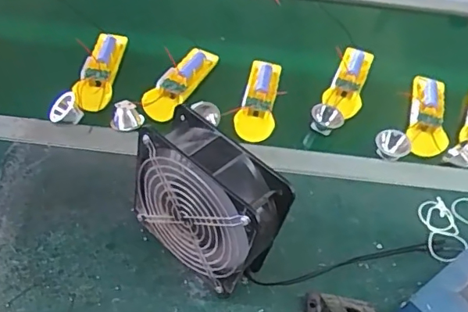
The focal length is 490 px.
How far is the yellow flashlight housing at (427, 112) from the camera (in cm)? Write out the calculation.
Endpoints: (422, 76), (429, 158)
Real size ≈ 11.6 cm
Apparent size = sqrt((429 - 422)^2 + (158 - 76)^2) = 82 px
Distance = focal length * real size / apparent size = 490 * 11.6 / 82 = 69.3 cm
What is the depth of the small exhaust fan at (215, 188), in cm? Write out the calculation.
Endpoints: (138, 134), (272, 244)
Real size ≈ 17.6 cm
Apparent size = sqrt((272 - 138)^2 + (244 - 134)^2) = 173 px
Distance = focal length * real size / apparent size = 490 * 17.6 / 173 = 49.8 cm
